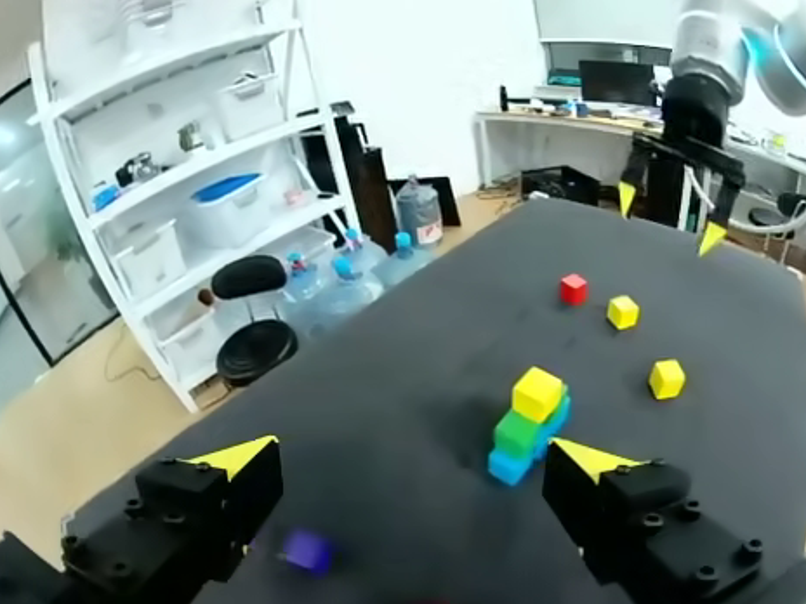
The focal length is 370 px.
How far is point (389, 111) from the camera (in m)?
2.132
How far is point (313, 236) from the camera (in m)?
1.788
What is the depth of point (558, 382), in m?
0.284
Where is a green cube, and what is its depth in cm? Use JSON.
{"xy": [516, 433], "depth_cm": 28.3}
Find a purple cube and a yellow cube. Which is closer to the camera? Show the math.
Purple cube: at (308, 549), depth ≈ 25.0 cm
Yellow cube: at (539, 393), depth ≈ 27.7 cm
Depths: 25.0 < 27.7
Closer: purple cube
